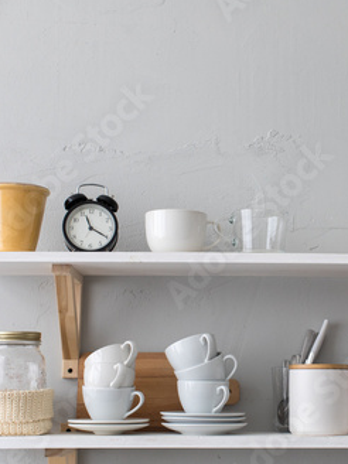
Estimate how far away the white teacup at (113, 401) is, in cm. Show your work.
Opposite edges: (83, 398), (144, 400)
Physical size ≈ 10.5 cm
Apparent size = √((144 - 83)² + (400 - 398)²) = 61 px
Focal length ≈ 790 px
Depth = focal length · physical size / apparent size = 790 · 10.5 / 61 = 136.0 cm
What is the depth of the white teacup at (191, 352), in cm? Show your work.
Opposite edges: (167, 359), (216, 344)
Physical size ≈ 9.0 cm
Apparent size = √((216 - 167)² + (359 - 344)²) = 51 px
Depth = focal length · physical size / apparent size = 790 · 9.0 / 51 = 139.4 cm
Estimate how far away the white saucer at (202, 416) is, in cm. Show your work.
Opposite edges: (161, 415), (245, 415)
Physical size ≈ 14.5 cm
Apparent size = 245 - 161 = 84 px
Depth = focal length · physical size / apparent size = 790 · 14.5 / 84 = 136.4 cm
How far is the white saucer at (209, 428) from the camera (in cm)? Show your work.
Opposite edges: (162, 425), (246, 425)
Physical size ≈ 14.3 cm
Apparent size = 246 - 162 = 84 px
Depth = focal length · physical size / apparent size = 790 · 14.3 / 84 = 134.5 cm
